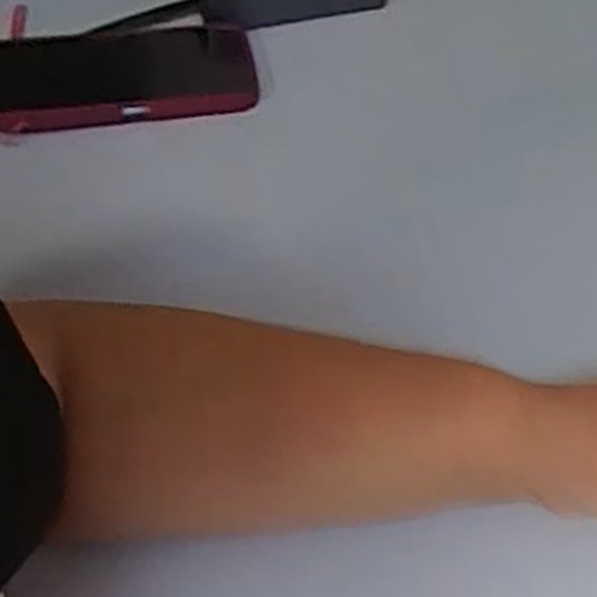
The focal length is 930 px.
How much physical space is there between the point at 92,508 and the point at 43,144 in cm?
29.9

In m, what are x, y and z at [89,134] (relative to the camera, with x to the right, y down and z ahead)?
(-0.134, -0.105, 0.613)

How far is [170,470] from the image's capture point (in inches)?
15.01

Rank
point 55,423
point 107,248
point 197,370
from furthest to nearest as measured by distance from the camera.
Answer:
point 107,248 > point 197,370 > point 55,423

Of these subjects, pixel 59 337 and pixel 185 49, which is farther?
pixel 185 49

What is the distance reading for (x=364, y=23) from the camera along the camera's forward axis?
694mm

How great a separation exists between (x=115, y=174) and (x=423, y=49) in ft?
0.812

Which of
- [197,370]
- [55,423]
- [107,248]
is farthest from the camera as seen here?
[107,248]

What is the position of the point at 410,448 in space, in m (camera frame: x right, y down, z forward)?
(0.046, 0.061, 0.378)

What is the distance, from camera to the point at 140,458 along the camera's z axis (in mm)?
381

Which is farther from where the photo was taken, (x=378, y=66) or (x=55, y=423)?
(x=378, y=66)

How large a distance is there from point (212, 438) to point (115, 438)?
0.039m

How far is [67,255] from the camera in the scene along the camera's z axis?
2.084ft

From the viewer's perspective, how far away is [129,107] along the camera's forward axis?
60.9 cm

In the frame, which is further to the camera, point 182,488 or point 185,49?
point 185,49

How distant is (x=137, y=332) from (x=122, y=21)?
0.347m

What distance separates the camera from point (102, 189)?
621 millimetres

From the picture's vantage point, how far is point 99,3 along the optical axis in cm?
68.1

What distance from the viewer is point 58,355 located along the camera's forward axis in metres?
0.383

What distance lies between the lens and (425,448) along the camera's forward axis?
0.377 meters

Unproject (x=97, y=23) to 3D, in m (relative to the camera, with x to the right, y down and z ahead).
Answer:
(-0.140, -0.192, 0.667)

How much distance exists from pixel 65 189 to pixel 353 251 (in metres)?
0.212
